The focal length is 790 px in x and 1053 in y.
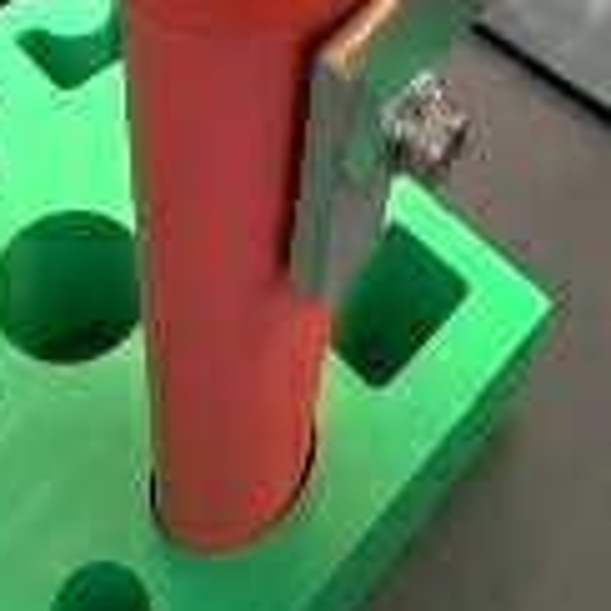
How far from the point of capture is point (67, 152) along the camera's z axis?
280mm

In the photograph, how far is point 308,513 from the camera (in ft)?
0.719

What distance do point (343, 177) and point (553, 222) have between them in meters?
0.267

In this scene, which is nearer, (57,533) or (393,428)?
(57,533)

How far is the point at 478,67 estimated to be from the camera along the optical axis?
1.415 ft

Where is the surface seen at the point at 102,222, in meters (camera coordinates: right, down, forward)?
(-0.071, -0.022, 0.270)

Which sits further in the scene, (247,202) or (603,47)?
(603,47)

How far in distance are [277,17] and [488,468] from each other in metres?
0.208

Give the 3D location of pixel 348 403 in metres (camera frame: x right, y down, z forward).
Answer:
(0.012, 0.022, 0.241)

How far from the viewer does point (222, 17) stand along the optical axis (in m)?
0.116

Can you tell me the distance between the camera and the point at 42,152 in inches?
10.96

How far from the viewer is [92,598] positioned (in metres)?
0.208

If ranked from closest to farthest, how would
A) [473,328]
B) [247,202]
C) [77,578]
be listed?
[247,202], [77,578], [473,328]

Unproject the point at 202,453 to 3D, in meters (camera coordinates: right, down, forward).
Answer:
(-0.023, 0.025, 0.176)

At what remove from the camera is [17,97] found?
292 mm

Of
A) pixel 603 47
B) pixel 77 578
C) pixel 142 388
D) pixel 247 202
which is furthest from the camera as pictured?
pixel 603 47

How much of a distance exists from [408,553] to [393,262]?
7.8cm

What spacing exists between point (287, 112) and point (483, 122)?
0.292 metres

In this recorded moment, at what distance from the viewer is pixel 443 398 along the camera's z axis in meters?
0.248

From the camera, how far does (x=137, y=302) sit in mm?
288

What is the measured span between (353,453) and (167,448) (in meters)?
0.070

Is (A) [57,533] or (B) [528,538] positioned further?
(B) [528,538]

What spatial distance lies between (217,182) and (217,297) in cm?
2.2
